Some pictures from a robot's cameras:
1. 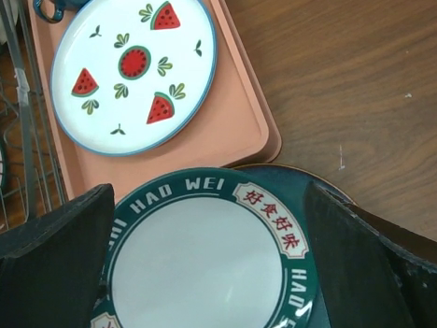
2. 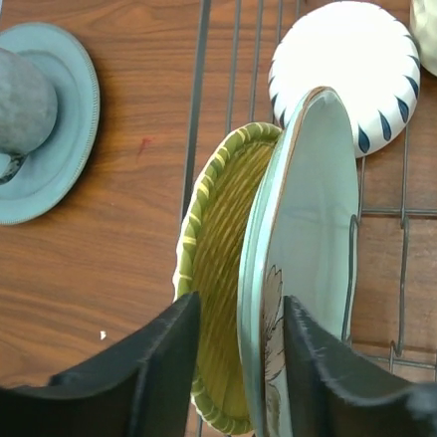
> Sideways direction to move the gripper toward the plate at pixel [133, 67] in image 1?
left
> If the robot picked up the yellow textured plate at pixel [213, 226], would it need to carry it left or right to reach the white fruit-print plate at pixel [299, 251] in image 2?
right
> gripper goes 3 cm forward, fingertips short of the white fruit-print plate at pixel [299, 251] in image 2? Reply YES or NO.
YES
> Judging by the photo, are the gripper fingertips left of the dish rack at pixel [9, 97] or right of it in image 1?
right
